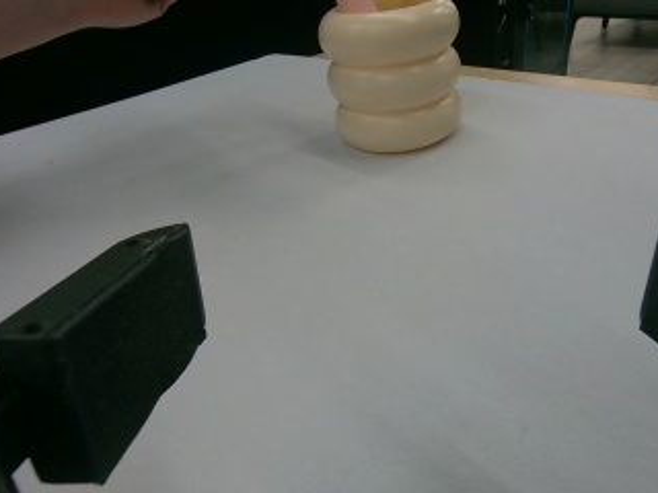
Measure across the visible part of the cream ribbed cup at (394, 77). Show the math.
Real size ≈ 9.6 cm
Opposite edges: (327, 77), (457, 77)
Size in pixels = 457 − 327 = 130 px
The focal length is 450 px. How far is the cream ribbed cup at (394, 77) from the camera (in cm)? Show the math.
Depth = focal length × real size ÷ size in pixels = 450 × 9.6 ÷ 130 = 33.2 cm
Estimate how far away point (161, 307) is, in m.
0.076
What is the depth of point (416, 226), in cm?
25.9
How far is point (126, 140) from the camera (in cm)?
44.3
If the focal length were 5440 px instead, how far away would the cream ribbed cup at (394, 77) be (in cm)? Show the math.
Depth = focal length × real size ÷ size in pixels = 5440 × 9.6 ÷ 130 = 401.7 cm
